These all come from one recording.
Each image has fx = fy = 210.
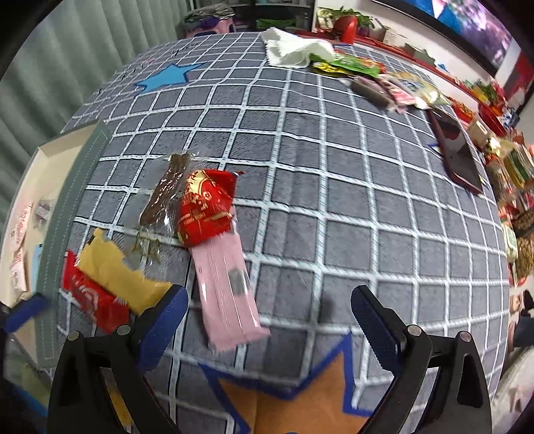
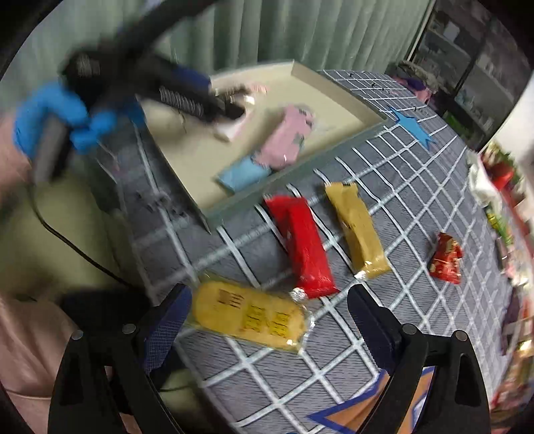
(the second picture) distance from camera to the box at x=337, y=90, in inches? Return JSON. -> {"estimate_in": 10.4}
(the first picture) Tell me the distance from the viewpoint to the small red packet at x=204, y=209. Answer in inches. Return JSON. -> {"estimate_in": 4.7}
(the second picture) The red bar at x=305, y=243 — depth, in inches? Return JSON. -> {"estimate_in": 5.9}
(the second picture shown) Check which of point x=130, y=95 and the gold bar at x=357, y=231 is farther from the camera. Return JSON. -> {"estimate": "gold bar at x=357, y=231"}
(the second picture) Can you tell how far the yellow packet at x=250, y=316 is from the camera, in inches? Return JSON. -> {"estimate_in": 5.0}
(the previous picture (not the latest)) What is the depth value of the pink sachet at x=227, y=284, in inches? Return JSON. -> {"estimate_in": 4.6}
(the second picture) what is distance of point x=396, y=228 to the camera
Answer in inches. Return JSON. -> {"estimate_in": 7.4}
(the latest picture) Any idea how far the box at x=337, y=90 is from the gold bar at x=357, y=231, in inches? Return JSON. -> {"estimate_in": 9.8}
